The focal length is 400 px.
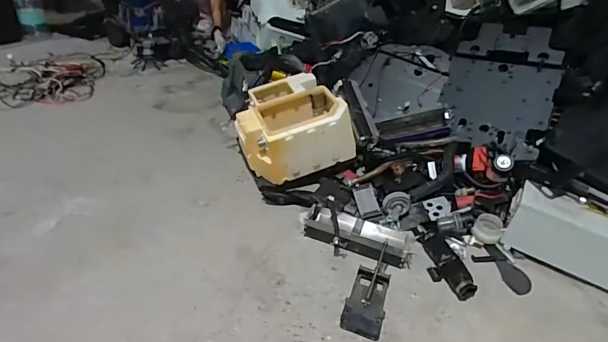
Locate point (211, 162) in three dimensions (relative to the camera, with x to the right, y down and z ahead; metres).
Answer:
(-0.385, -0.034, 1.679)

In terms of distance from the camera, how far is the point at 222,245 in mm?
1278

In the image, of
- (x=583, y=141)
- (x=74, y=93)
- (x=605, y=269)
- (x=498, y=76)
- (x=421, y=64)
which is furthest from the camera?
(x=74, y=93)

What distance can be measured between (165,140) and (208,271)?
31.52 inches

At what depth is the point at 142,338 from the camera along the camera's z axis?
99.2cm

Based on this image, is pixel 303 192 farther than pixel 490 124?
No

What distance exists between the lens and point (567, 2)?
156.1 centimetres

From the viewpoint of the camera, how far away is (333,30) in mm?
2099

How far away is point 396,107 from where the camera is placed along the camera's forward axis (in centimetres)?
181.3

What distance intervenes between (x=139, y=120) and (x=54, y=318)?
1091 mm

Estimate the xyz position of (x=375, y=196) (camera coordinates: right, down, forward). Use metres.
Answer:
(0.265, 0.093, 1.495)

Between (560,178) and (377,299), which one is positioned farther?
(560,178)

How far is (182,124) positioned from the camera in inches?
74.72

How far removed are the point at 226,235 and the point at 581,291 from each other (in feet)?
3.763

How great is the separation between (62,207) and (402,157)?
1.252m

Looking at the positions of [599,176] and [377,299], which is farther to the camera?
[599,176]

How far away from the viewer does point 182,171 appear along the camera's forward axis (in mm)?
1626

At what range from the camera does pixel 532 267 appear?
134.3cm

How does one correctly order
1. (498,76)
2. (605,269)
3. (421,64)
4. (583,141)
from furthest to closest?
1. (421,64)
2. (498,76)
3. (583,141)
4. (605,269)

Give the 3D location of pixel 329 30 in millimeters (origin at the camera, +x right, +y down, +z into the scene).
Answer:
(132, -734, 2104)

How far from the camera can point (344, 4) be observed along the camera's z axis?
6.711 feet

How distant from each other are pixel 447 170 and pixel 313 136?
1.677 ft

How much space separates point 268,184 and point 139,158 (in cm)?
55.9
